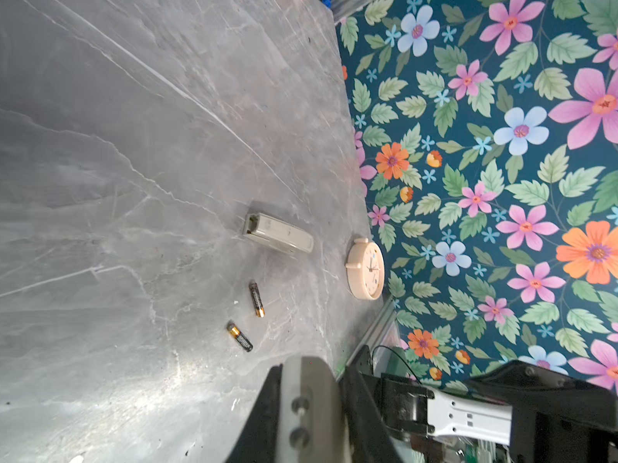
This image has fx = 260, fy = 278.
Seen from the camera, the spot at (163, 274) lies at a depth of 26.5 cm.
Relative to the camera, the spot at (193, 269) sits at a depth of 29.0 cm.
The distance between the lens and the spot at (431, 170) is 63.0 cm.
Between the spot at (164, 248) and the spot at (477, 434), the lens is nearest to the spot at (164, 248).
